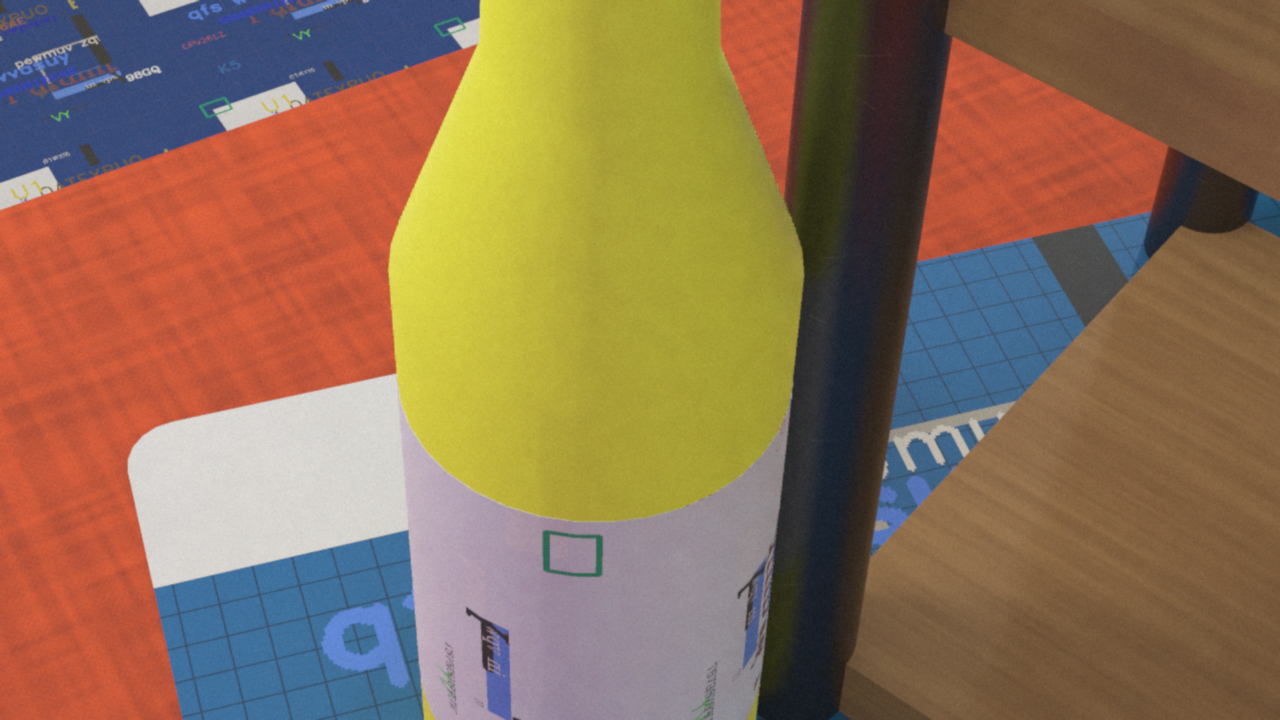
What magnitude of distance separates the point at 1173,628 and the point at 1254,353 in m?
0.077

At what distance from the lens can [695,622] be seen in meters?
0.362

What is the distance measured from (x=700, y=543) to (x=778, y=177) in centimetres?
21.9

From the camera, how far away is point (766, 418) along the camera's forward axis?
1.113 feet

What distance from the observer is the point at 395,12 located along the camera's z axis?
1774 mm

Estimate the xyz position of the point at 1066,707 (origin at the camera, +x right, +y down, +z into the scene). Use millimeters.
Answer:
(79, 65, 435)

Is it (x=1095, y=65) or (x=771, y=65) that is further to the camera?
(x=771, y=65)

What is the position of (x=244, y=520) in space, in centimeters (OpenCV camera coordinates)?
(-8.1, 3.3, 48.0)

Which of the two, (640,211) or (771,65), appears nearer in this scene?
(640,211)

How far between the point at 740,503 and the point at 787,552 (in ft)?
0.214

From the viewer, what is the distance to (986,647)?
444mm

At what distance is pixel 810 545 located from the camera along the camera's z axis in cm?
40.7

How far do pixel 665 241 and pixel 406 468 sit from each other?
73 mm

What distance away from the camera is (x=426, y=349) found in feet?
1.068

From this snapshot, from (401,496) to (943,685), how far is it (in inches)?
4.75

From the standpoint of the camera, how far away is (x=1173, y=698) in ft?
1.433

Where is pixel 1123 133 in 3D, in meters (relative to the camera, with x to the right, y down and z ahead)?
(0.117, -0.055, 0.566)

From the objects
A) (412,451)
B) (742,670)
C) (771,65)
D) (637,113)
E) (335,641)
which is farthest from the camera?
(771,65)

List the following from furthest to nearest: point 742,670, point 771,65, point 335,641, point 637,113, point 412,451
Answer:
point 771,65 > point 335,641 > point 742,670 > point 412,451 > point 637,113

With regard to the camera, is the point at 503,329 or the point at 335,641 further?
the point at 335,641

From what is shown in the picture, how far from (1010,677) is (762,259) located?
14.8 cm

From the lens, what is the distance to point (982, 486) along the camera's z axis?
47.0cm

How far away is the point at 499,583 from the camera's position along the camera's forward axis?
1.155 feet
